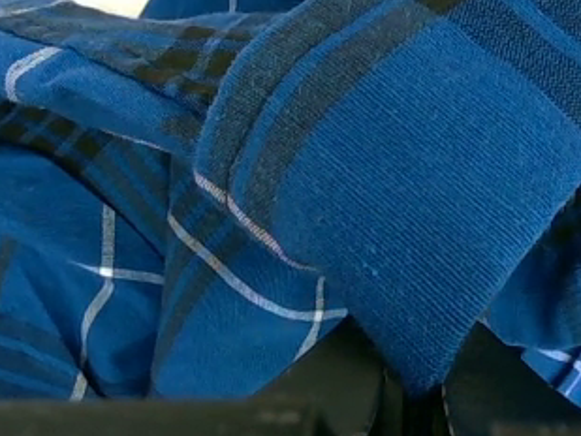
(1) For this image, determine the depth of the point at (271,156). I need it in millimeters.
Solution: 105 mm
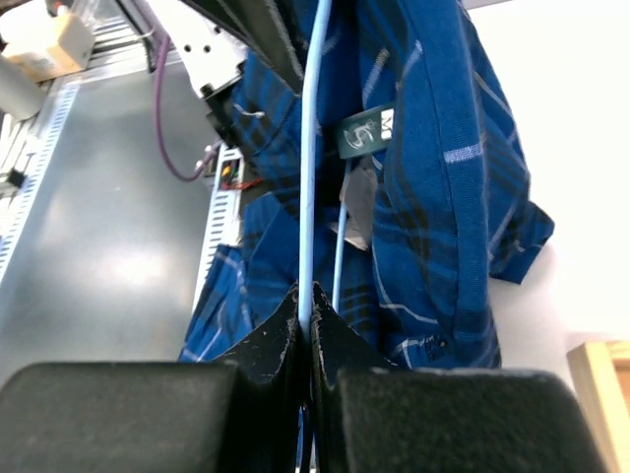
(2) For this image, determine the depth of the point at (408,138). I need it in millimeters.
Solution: 114 mm
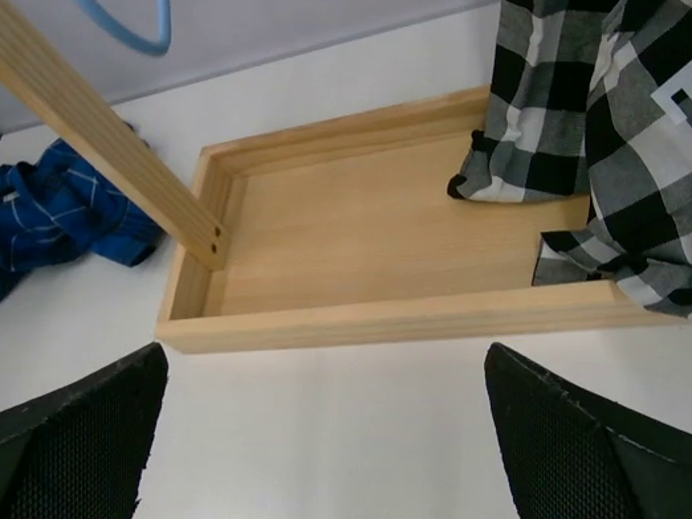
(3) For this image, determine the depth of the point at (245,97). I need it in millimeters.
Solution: 714 mm
